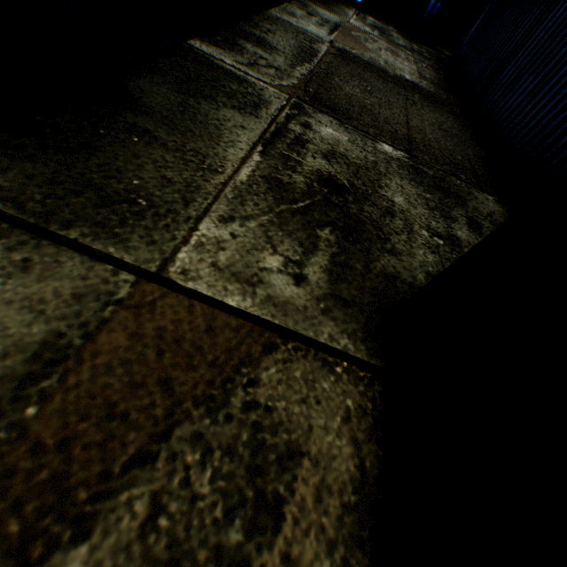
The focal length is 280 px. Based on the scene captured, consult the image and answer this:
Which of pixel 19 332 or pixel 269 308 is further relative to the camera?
pixel 269 308

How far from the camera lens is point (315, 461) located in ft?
5.32

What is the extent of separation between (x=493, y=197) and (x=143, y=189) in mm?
5491

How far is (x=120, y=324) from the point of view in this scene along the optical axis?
5.60 feet

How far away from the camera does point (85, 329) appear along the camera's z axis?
1631 millimetres

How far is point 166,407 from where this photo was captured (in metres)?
1.54

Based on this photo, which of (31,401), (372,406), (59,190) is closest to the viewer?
(31,401)

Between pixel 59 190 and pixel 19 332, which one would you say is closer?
pixel 19 332

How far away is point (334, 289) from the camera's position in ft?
8.02

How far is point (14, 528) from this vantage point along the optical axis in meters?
1.13

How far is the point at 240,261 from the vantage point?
2285 millimetres

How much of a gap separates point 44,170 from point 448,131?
7.41 meters

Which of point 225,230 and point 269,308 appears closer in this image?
point 269,308

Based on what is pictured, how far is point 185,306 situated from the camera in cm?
191

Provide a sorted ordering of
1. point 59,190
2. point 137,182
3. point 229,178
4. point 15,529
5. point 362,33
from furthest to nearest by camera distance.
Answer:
1. point 362,33
2. point 229,178
3. point 137,182
4. point 59,190
5. point 15,529

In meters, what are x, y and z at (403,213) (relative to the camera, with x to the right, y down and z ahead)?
(1.52, -0.88, 3.58)

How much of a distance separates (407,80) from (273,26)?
4013 millimetres

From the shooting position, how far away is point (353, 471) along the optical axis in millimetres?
1655

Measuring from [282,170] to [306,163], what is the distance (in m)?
0.44

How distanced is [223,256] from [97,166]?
4.36 feet

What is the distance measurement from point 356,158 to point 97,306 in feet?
12.3

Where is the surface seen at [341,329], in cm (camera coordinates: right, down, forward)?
(45, 36, 222)

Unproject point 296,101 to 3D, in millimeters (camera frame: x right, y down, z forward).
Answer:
(206, -2922, 4551)
